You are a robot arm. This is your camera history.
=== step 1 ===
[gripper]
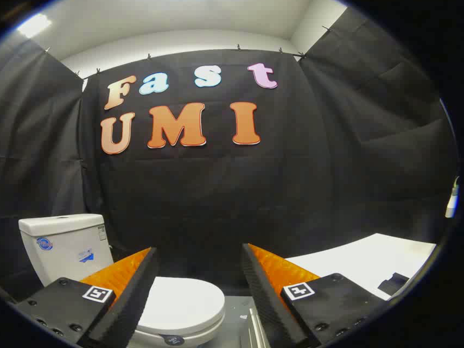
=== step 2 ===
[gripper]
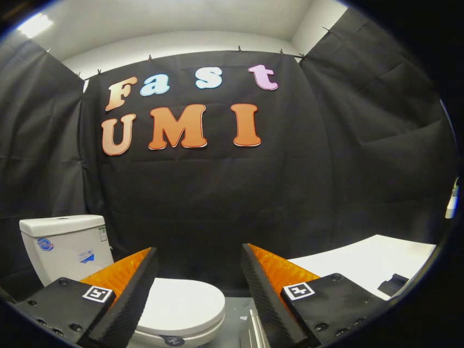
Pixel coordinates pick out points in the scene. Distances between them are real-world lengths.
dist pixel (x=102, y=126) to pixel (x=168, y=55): 39.8 inches
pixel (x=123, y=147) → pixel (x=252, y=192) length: 40.0 inches
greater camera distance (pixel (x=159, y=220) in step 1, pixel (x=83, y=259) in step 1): pixel (x=159, y=220) in step 1
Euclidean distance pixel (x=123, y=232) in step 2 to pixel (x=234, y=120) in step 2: 50.4 inches
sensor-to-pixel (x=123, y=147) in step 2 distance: 44.6 inches
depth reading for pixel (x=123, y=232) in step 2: 43.2 inches
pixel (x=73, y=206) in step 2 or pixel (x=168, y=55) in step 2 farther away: pixel (x=168, y=55) in step 2
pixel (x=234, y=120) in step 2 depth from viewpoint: 44.1 inches
